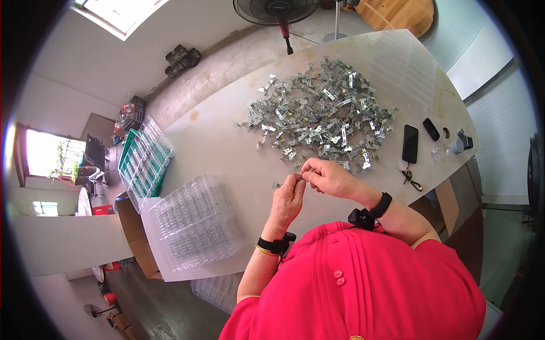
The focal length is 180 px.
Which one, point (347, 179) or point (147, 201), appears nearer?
point (347, 179)

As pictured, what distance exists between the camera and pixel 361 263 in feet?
0.643

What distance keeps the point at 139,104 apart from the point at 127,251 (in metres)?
2.127

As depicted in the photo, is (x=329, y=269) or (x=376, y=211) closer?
(x=329, y=269)

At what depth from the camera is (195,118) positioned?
0.847 m

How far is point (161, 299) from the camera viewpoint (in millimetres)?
1707

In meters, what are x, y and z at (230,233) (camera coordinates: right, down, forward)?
(-0.174, 0.222, 0.635)

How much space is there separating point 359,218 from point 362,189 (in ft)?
0.253

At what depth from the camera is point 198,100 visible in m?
1.772

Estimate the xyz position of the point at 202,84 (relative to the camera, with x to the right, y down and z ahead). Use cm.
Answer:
(-89.6, -112.4, 179.1)

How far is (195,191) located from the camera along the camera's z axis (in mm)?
666

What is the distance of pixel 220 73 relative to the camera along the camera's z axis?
1768 mm

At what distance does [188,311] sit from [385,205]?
2.600 meters

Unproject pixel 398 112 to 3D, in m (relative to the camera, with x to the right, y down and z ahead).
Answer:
(0.553, -0.285, 0.604)

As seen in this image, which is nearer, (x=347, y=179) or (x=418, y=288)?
(x=418, y=288)

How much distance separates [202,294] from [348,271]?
1197mm

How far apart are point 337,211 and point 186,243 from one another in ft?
2.179

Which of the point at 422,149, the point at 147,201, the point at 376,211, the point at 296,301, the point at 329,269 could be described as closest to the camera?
the point at 296,301

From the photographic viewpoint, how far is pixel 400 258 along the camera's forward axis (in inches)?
6.79

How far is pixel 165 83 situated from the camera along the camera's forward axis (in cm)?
201.9

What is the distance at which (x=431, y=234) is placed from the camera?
252 mm

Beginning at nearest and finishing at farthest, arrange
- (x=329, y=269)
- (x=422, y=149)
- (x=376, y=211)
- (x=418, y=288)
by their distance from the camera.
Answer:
(x=418, y=288), (x=329, y=269), (x=376, y=211), (x=422, y=149)

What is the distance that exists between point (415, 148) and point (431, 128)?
0.513ft
